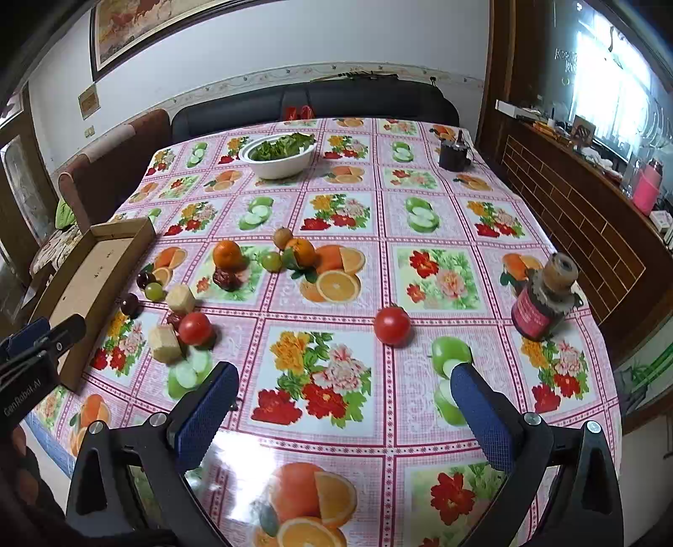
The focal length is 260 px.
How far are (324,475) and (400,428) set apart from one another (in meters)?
0.068

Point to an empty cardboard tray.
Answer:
(91, 282)

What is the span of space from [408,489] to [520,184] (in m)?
1.284

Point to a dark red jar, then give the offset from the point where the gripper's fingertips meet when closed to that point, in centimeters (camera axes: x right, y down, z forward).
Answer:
(543,301), offset (18.5, -2.5, 5.9)

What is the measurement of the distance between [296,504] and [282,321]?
16.9cm

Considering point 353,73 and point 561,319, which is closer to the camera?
point 561,319

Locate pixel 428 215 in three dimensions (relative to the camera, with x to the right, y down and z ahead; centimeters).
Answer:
(12.7, -11.1, 36.1)

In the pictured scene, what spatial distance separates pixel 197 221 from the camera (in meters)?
0.371

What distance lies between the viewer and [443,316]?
0.248 metres

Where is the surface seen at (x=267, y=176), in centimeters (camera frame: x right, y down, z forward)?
(-13.8, -20.6, 42.9)

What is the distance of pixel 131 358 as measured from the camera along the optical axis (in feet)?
0.695

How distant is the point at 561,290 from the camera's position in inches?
6.93

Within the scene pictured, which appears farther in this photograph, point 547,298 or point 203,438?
point 547,298

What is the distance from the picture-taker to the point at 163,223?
14.96 inches

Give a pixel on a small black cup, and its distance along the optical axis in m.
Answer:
(453, 155), 0.443 m

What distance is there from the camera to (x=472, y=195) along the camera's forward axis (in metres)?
0.388

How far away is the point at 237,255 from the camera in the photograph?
0.945ft

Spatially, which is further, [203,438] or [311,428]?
[311,428]

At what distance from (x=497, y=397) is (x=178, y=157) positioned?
29.76 inches

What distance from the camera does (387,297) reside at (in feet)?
0.875
